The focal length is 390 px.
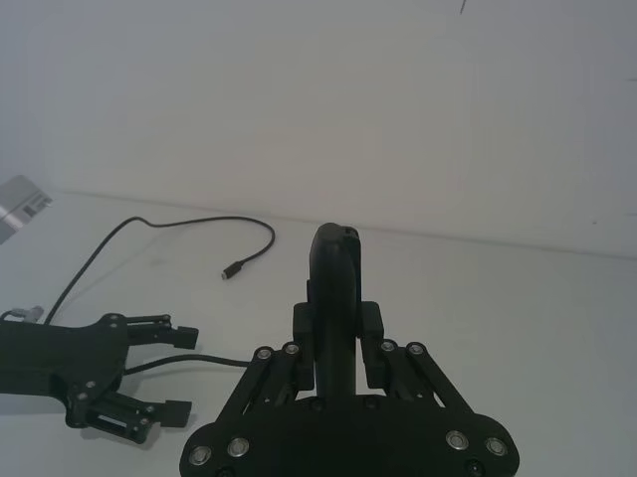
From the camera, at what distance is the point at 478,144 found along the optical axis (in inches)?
21.43

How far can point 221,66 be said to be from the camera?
0.58 m

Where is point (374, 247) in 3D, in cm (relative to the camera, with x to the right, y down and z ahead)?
(8.0, 1.4, 57.9)

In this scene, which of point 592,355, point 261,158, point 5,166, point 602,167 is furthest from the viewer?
point 5,166

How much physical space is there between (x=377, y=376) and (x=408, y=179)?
1.596 feet

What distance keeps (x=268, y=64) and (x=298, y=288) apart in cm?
32.6

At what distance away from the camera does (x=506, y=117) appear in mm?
516

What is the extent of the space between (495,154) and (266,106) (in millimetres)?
341

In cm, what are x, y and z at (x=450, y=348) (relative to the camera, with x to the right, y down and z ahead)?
(13.4, 11.4, 40.3)

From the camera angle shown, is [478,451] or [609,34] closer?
[478,451]

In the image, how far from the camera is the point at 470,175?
0.57 m

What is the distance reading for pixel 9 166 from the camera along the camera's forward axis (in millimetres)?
798

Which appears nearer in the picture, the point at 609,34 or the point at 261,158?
the point at 609,34

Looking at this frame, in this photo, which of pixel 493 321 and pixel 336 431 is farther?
pixel 493 321

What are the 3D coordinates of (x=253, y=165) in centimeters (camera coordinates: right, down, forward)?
(-11.2, -12.2, 65.3)

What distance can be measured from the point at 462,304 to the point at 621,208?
28.4 centimetres

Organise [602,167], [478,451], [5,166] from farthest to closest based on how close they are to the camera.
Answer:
1. [5,166]
2. [602,167]
3. [478,451]

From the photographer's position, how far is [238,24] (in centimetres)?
54.5

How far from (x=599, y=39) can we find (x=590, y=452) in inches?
17.27

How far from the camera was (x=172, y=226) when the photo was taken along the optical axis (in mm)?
615

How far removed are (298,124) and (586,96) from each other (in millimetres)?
382

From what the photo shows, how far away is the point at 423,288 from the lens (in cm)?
49.3

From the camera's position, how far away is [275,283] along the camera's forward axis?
1.638 ft
